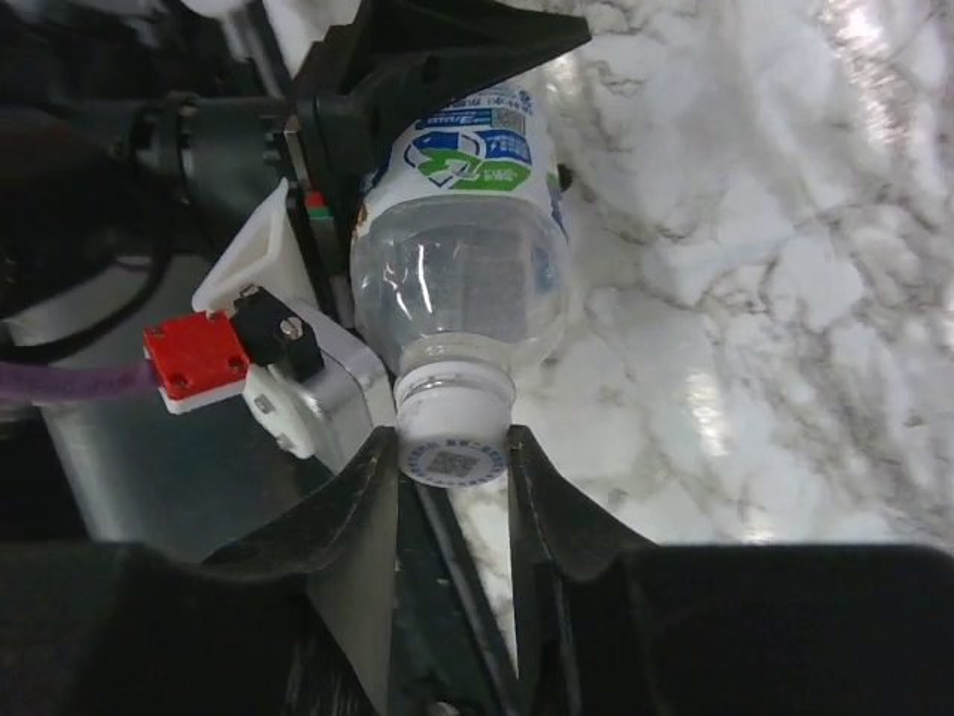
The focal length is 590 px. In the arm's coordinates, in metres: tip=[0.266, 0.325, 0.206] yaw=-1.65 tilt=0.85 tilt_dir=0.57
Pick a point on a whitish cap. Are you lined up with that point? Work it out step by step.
Whitish cap: at (456, 439)
Where the gripper would land if lowered straight down: (457, 438)
Gap right in the image ≈ 0.008 m
Gap up in the image ≈ 0.005 m
Image right, in the arm's axes = (cos(yaw), sin(yaw)) = (cos(-1.65), sin(-1.65)) = (-0.079, -0.997)
Image up, in the arm's axes = (-sin(yaw), cos(yaw)) = (0.997, -0.079)
Move = gap right × image right + gap up × image up = 0.008 × (-0.079, -0.997) + 0.005 × (0.997, -0.079) = (0.004, -0.008) m
Target = tip + move = (0.266, 0.325) + (0.004, -0.008) = (0.270, 0.317) m
Length of the move = √(0.004² + (-0.008)²) = 0.009 m
Lined up (within 0.02 m)? 0.009 < 0.02, so yes
